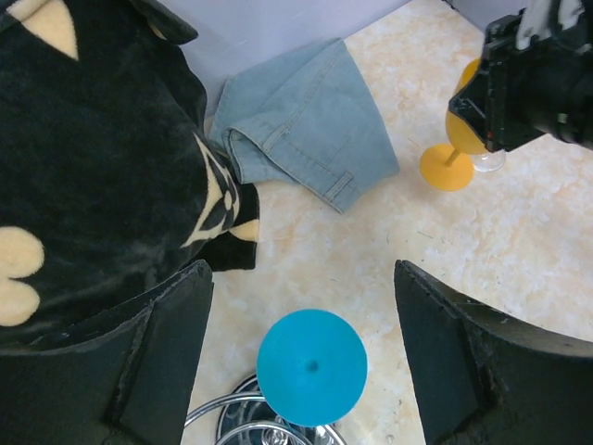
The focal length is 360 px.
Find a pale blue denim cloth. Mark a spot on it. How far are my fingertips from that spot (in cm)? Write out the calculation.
Where the fingertips would meet: pixel (303, 269), depth ≈ 14.9 cm
Pale blue denim cloth: pixel (297, 118), depth ≈ 57.0 cm
Forward = object depth - fingertip depth = 57.0 - 14.9 = 42.1 cm
Right of the fingertips ≈ -0.6 cm
Down from the fingertips ≈ -18.4 cm
Distance = √(forward² + right² + down²) = √(42.1² + (-0.6)² + (-18.4)²) = 45.9 cm
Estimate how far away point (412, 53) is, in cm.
65.8
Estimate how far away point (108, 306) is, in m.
0.403
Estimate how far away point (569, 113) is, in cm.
23.2
